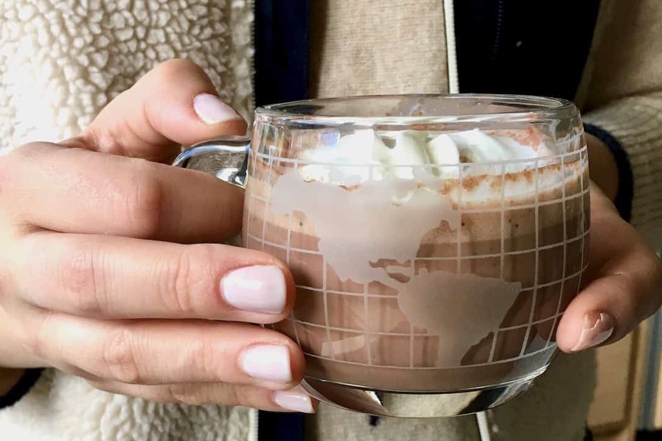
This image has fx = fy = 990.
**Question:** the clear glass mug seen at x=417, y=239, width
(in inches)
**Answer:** 4.0

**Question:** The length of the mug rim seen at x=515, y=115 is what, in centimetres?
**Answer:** 8.2

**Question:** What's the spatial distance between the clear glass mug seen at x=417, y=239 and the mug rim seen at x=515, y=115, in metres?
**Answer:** 0.039

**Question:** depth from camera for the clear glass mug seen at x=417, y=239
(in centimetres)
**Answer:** 23.9

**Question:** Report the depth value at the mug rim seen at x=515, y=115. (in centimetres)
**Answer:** 24.2

